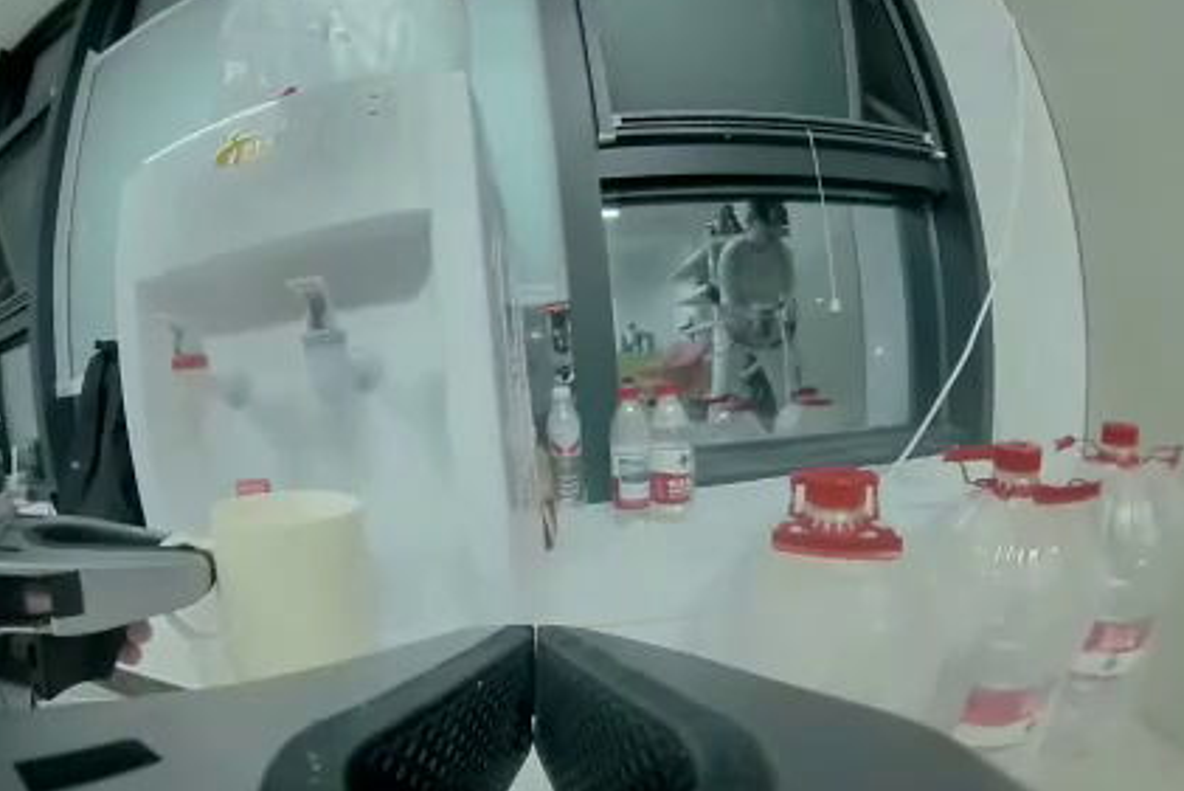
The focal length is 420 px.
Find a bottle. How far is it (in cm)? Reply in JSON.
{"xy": [673, 446], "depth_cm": 66.9}
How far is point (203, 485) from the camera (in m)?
0.284
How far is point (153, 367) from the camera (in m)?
0.258
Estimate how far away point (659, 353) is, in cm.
108.2
